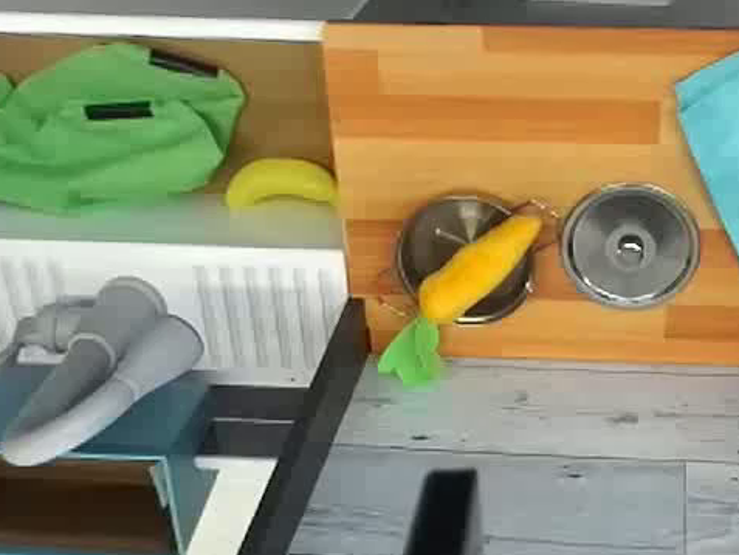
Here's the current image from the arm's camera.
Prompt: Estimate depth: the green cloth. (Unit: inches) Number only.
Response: 36.6

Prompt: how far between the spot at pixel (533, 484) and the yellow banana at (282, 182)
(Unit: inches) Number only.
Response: 13.4

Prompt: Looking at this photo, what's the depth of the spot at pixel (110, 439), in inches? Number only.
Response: 30.4

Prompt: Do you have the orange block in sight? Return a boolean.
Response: false

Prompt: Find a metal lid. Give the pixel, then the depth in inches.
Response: (631, 247), 30.6 in

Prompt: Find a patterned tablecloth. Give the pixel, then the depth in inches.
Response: not found

